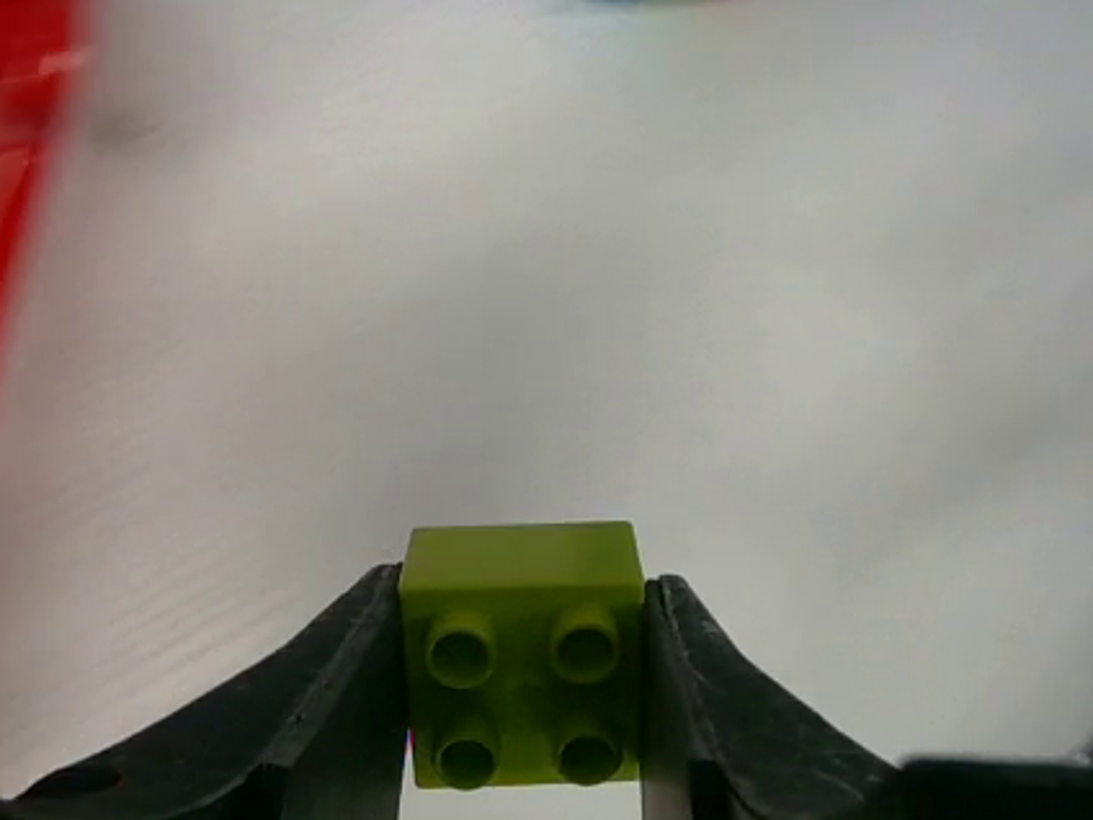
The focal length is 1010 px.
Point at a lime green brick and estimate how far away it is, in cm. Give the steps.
Location: (522, 612)
Edge pixels: (519, 528), (529, 783)
Apparent size = √((529 - 519)² + (783 - 528)²) = 255 px
Physical size ≈ 3.5 cm
Distance = focal length × physical size / apparent size = 1010 × 3.5 / 255 = 13.9 cm
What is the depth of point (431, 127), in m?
0.283
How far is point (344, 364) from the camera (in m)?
0.286
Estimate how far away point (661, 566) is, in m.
0.361
